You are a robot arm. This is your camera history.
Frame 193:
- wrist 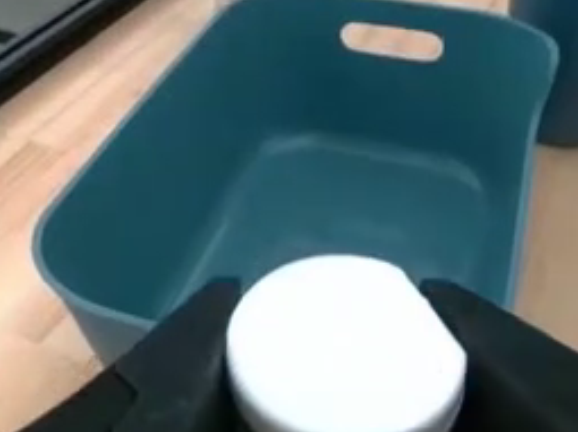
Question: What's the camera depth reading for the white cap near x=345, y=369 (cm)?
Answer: Roughly 8.0 centimetres.

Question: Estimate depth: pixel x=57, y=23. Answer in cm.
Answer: Roughly 44.2 centimetres from the viewpoint.

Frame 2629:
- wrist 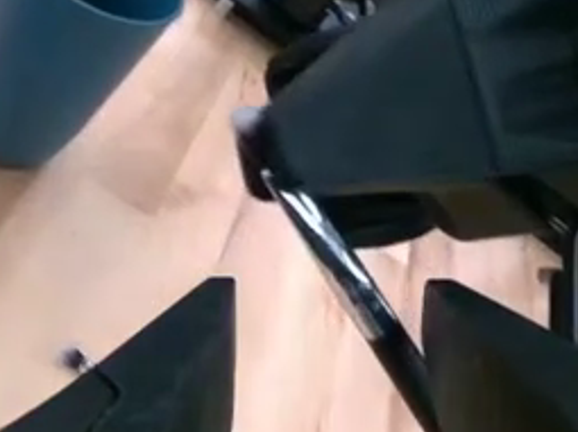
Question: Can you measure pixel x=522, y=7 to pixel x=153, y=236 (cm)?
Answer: I'd say 31.7 centimetres.

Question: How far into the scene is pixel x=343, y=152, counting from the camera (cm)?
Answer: Maybe 12.2 centimetres.

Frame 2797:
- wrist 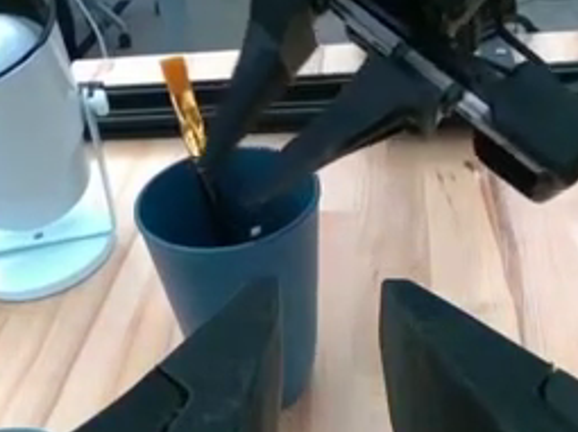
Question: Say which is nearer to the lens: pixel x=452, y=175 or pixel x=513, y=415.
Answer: Looks like pixel x=513, y=415.

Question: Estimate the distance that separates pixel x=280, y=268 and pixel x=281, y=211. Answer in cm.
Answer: They're about 5.0 centimetres apart.

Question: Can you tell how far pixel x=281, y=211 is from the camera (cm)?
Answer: It's about 36.1 centimetres away.

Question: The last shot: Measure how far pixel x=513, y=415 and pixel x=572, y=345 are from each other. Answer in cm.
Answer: The distance is about 36.5 centimetres.

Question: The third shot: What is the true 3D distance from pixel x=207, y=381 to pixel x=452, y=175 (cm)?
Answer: ~49.1 centimetres

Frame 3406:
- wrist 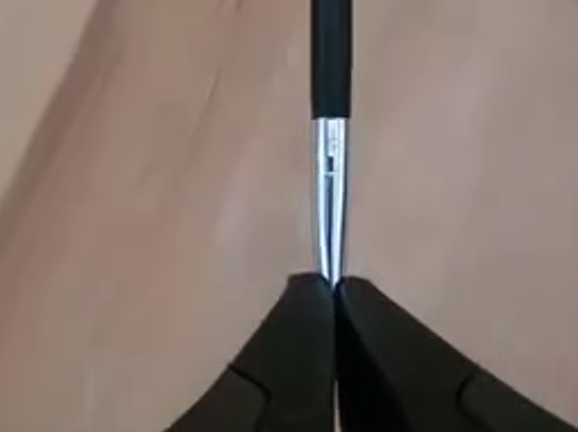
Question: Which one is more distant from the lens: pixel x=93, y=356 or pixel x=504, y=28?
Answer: My answer is pixel x=504, y=28.

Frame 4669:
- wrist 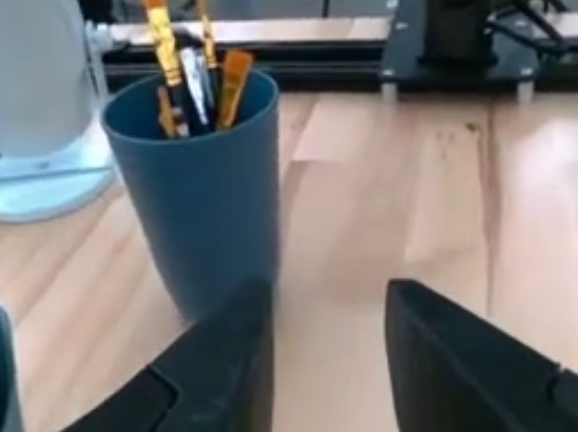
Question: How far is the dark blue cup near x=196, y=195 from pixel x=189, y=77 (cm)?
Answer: Roughly 7.4 centimetres in a straight line.

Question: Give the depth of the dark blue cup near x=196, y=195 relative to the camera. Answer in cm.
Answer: The dark blue cup near x=196, y=195 sits about 33.5 centimetres away.

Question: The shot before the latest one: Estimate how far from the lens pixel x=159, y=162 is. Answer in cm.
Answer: Maybe 16.6 centimetres.

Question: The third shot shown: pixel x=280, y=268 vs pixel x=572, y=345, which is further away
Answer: Probably pixel x=572, y=345.

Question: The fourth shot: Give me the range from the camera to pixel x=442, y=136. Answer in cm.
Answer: Close to 17.2 centimetres.

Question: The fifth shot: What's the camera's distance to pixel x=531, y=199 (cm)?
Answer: Roughly 46.6 centimetres from the viewpoint.

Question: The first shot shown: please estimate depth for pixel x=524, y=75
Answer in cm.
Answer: Roughly 30.8 centimetres.

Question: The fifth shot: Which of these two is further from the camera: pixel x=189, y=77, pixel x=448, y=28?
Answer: The more distant is pixel x=448, y=28.

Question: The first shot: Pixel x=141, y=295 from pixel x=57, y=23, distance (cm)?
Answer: About 23.7 centimetres apart.

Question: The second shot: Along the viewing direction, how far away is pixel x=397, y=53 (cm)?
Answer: Close to 11.8 centimetres.

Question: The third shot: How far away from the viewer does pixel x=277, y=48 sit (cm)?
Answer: The camera is 26.9 centimetres from pixel x=277, y=48.

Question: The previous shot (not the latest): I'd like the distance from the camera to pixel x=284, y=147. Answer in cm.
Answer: Around 16.9 centimetres.

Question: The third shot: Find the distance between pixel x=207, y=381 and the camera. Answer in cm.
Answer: It's 7.3 centimetres away.

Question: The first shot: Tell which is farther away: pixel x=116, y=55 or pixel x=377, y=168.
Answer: Pixel x=116, y=55 is the farther one.

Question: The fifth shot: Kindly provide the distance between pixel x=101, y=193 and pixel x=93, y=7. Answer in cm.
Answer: Approximately 177.0 centimetres.

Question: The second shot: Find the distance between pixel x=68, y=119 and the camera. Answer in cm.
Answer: Pixel x=68, y=119 sits about 35.2 centimetres away.

